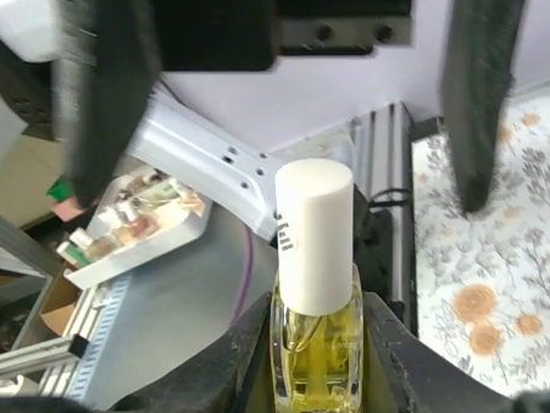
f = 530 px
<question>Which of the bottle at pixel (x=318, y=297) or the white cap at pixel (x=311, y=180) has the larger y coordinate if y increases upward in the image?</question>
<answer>the white cap</answer>
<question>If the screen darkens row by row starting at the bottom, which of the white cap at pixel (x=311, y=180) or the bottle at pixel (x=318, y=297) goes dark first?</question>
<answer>the bottle</answer>
